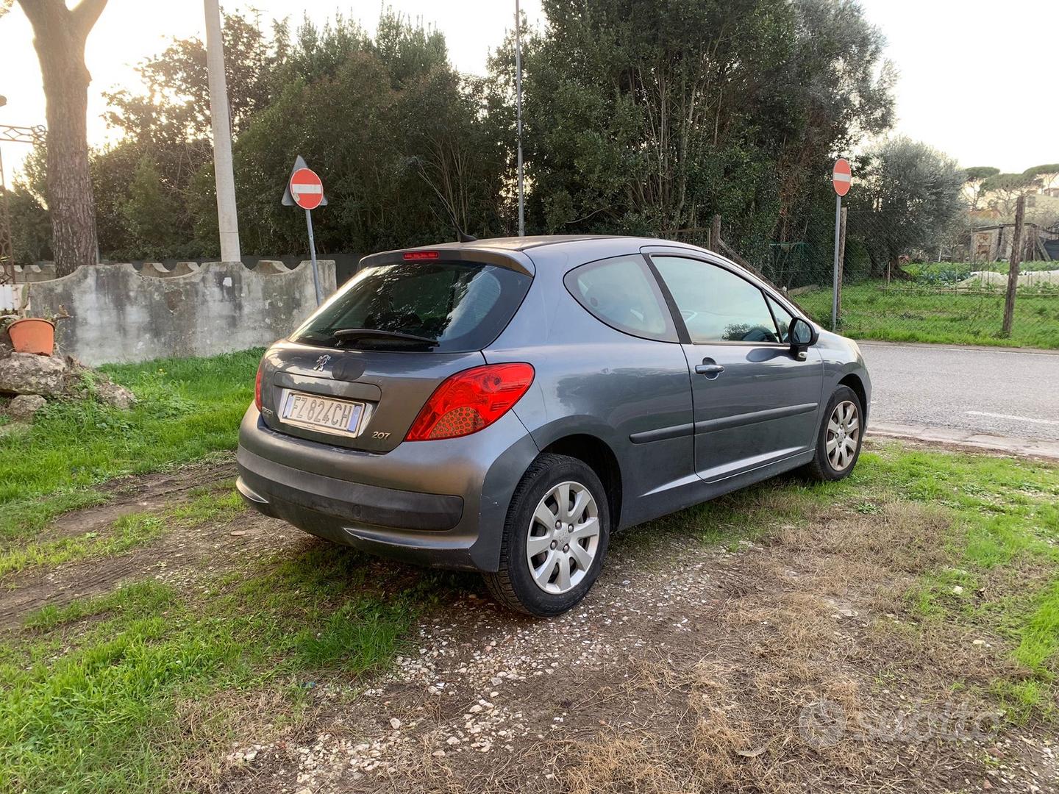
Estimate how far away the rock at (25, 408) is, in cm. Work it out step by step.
Edge pixels: (8, 404), (46, 404)
Actual size ~ 33.0 cm
Apparent size = 46 - 8 = 38 px
Focal length ~ 740 px
Depth = focal length * actual size / apparent size = 740 * 33.0 / 38 = 642.6 cm
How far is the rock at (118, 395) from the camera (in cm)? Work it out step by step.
Edge pixels: (95, 388), (135, 402)
Actual size ~ 41.1 cm
Apparent size = sqrt((135 - 95)**2 + (402 - 388)**2) = 42 px
Depth = focal length * actual size / apparent size = 740 * 41.1 / 42 = 724.1 cm
